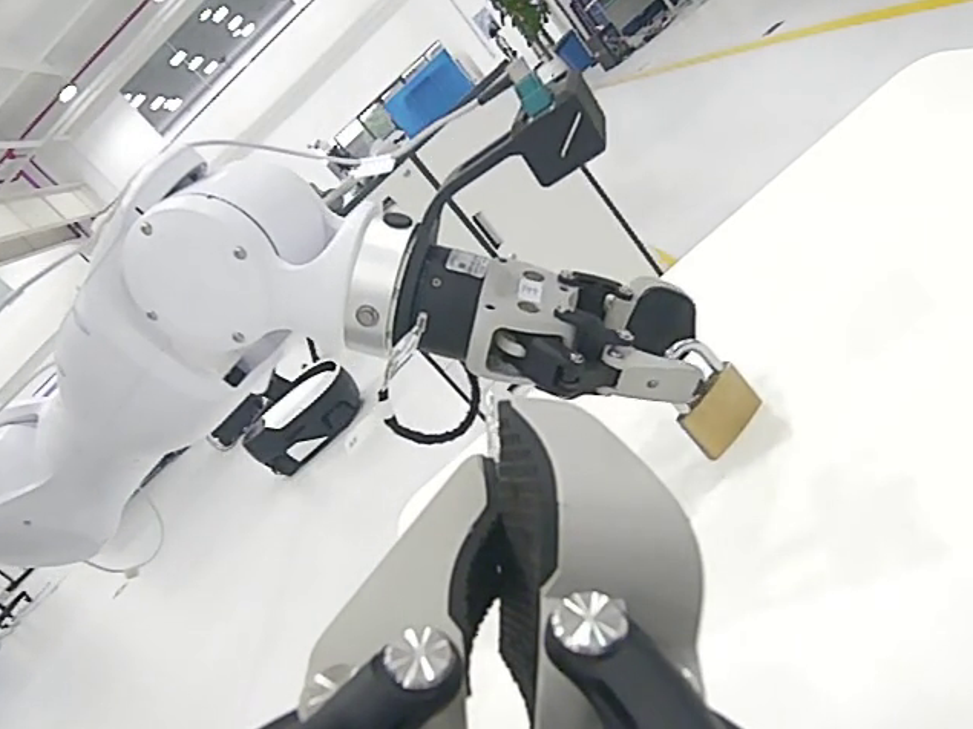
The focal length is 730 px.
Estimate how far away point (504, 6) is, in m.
5.543
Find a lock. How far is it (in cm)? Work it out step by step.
Position in the image: (724, 412)
Endpoints: (679, 418), (732, 365)
Size in pixels = sqrt((732 - 679)^2 + (418 - 365)^2) = 75 px
Actual size ≈ 4.3 cm
Depth = focal length * actual size / size in pixels = 730 * 4.3 / 75 = 41.9 cm
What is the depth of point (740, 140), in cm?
295.0
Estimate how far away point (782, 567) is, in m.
0.317
